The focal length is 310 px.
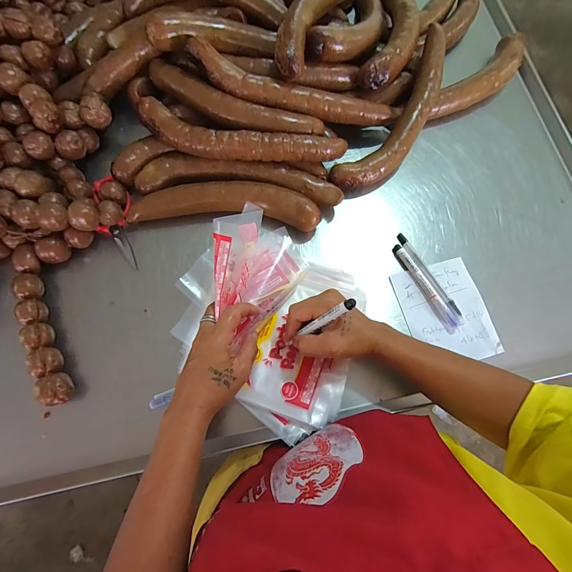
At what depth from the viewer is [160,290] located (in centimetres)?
41.7

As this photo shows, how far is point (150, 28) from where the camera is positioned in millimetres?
404

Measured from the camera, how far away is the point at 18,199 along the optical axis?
40.4 centimetres

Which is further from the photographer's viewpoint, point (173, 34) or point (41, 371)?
point (173, 34)

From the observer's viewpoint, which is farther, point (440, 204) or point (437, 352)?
point (440, 204)

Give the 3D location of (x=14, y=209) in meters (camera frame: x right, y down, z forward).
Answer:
(-0.343, -0.097, 0.397)

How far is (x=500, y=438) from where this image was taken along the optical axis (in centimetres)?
31.0

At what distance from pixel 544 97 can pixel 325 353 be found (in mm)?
574

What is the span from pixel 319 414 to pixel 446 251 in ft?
0.94

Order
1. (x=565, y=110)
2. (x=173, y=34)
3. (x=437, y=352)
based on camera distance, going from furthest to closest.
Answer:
1. (x=565, y=110)
2. (x=173, y=34)
3. (x=437, y=352)

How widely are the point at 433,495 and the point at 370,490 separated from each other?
1.58 inches

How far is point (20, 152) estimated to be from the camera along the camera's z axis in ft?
1.38

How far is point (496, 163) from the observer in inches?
19.13

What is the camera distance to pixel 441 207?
18.38 inches

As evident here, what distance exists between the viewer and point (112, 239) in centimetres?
43.8

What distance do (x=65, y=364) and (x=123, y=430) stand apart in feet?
0.37

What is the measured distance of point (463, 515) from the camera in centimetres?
18.1

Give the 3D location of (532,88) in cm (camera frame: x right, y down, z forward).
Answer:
(41.0, -32.9, 52.2)

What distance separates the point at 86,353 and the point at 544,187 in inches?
27.65

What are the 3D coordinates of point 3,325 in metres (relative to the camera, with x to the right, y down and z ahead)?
(-0.390, 0.054, 0.432)

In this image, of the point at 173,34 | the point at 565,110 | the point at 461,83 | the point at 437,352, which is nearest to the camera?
the point at 437,352

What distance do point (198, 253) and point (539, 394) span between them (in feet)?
1.34

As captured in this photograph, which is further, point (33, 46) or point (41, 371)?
point (33, 46)
